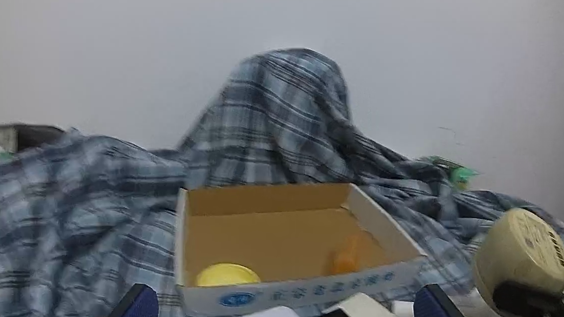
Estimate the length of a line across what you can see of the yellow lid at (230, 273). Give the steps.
Physical size ≈ 5.6 cm
Endpoints: (197, 276), (255, 271)
Size in the image = √((255 - 197)² + (276 - 271)²) = 58 px
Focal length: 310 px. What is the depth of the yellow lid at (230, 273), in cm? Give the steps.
Depth = focal length · physical size / size in the image = 310 · 5.6 / 58 = 29.9 cm
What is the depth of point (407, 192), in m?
0.472
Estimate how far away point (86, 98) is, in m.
0.456
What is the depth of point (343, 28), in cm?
52.9
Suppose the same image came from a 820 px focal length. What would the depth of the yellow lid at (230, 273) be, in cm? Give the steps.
Depth = focal length · physical size / size in the image = 820 · 5.6 / 58 = 79.2 cm
